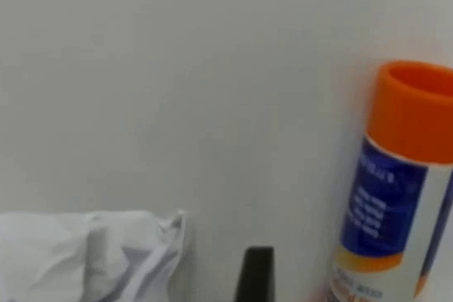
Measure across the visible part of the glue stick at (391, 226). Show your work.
True size ≈ 2.5 cm
Endpoints: (344, 212), (440, 241)
Size in pixels = sqrt((440 - 344)^2 + (241 - 212)^2) = 100 px
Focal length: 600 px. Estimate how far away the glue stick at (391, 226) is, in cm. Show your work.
Distance = focal length * true size / size in pixels = 600 * 2.5 / 100 = 15.0 cm
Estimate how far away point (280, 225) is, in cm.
17.2
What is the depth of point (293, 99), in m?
0.154
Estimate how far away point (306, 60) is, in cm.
15.0
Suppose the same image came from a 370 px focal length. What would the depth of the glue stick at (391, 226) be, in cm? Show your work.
Distance = focal length * true size / size in pixels = 370 * 2.5 / 100 = 9.2 cm
